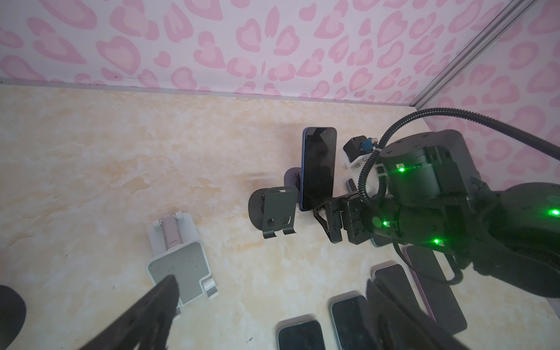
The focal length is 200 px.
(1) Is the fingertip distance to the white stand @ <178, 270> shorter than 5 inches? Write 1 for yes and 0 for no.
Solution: 0
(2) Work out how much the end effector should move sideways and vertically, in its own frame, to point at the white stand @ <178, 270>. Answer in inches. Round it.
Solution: 5 inches left; 5 inches down
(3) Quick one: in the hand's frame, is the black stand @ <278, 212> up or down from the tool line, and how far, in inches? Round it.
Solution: 4 inches down
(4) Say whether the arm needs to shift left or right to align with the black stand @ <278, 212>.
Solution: right
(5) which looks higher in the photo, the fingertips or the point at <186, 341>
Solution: the fingertips
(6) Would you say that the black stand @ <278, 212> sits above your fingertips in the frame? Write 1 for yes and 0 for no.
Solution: 1
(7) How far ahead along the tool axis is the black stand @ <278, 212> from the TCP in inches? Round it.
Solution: 8 inches
